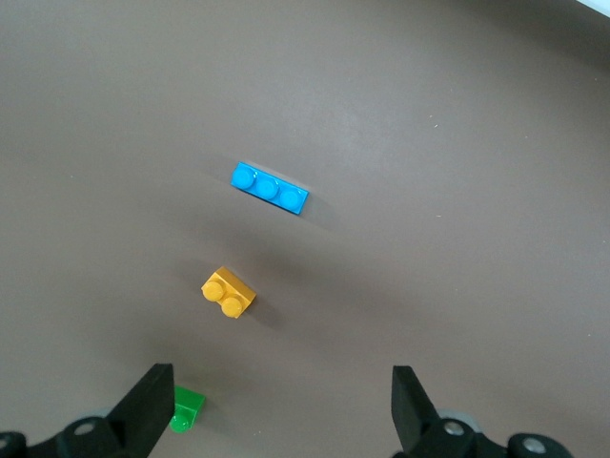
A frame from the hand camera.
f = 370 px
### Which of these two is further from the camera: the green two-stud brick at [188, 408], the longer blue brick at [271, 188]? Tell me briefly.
The green two-stud brick.

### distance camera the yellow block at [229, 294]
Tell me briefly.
Depth: 48.2 cm.

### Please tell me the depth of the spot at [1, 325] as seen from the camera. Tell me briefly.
The depth is 55.0 cm.

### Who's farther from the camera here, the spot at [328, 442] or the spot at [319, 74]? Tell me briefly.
The spot at [328, 442], by depth.

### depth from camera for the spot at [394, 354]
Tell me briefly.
It's roughly 52.5 cm from the lens.

